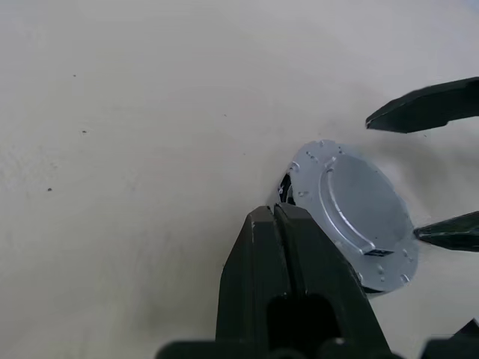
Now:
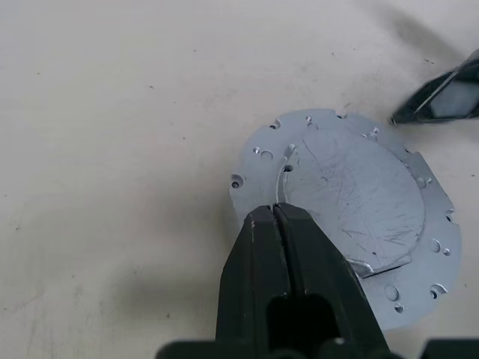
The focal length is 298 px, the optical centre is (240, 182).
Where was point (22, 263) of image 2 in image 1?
[132, 208]
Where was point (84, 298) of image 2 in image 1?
[169, 241]
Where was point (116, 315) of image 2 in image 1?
[189, 258]
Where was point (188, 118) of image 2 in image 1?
[252, 140]
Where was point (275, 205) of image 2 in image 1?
on the gripper
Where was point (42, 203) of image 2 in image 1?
[149, 173]
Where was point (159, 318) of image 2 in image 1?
[217, 267]
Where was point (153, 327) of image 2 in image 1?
[212, 272]
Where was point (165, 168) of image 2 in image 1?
[232, 170]
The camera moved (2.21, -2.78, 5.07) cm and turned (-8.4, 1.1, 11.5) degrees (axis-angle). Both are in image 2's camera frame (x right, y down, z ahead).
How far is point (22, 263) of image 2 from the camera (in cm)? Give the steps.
Same point in image 1: (132, 208)
Lens distortion: small
Corrected for the turn = (132, 208) rotated by (8.4, -1.1, -11.5) degrees = (129, 186)
Shift in x = 129 - 22 = 107 px
Pixels from centre = 129 - 240 = -111 px
Depth = (focal length * move right - pixels from centre * move ahead) / shift = (298 * 2.21 - (-111) * 5.07) / 107 = (658.58 - (-562.77)) / 107 = 1221.35 / 107 = 11.4 cm
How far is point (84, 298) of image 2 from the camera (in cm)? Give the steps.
Same point in image 1: (169, 241)
Lens distortion: small
Corrected for the turn = (169, 241) rotated by (8.4, -1.1, -11.5) degrees = (173, 210)
Shift in x = 173 - 84 = 89 px
Pixels from centre = 173 - 240 = -67 px
Depth = (focal length * move right - pixels from centre * move ahead) / shift = (298 * 2.21 - (-67) * 5.07) / 89 = (658.58 - (-339.69)) / 89 = 998.27 / 89 = 11.2 cm
